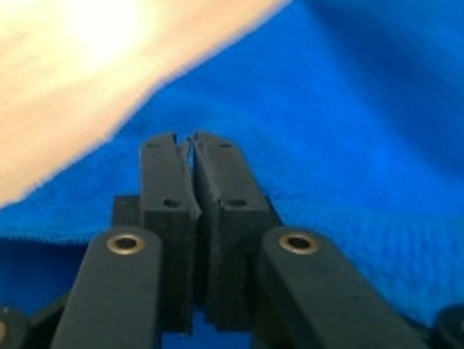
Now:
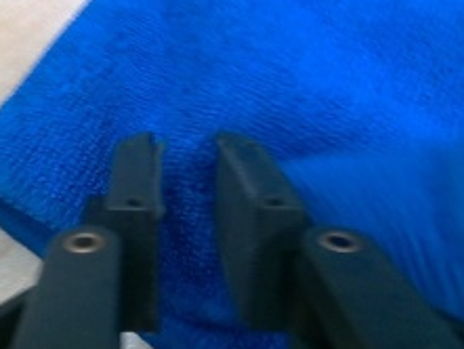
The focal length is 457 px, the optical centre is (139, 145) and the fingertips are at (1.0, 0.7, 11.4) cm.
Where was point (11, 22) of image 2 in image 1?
[57, 162]
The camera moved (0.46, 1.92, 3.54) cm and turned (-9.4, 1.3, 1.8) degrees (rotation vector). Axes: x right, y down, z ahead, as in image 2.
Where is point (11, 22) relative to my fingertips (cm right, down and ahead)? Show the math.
Match in image 1: (57, 162)
Lens distortion: small
Corrected for the turn = (57, 162) rotated by (9.4, -1.3, -1.8) degrees = (45, 89)
Parallax in y = 89 − 22 = 67 px
Pixels from centre = 89 − 145 = -56 px
Depth = (focal length × move down − pixels from centre × move ahead) / parallax = (457 × 1.92 − (-56) × 3.54) / 67 = (877.44 − (-198.24)) / 67 = 1075.68 / 67 = 16.1 cm
Right of the camera = (x − centre x) × depth / focal length = (11 − 139) × 16.1 / 457 = -4.5 cm
Down from the camera = (y − centre y) × depth / focal length = (22 − 145) × 16.1 / 457 = -4.3 cm
From the fingertips = (right, down, depth) − fingertips = (-4.5, -4.3, 16.1) − (1.0, 0.7, 11.4) = (-5.5, -5.0, 4.7) cm
Would the fingertips close on that exact spot? no
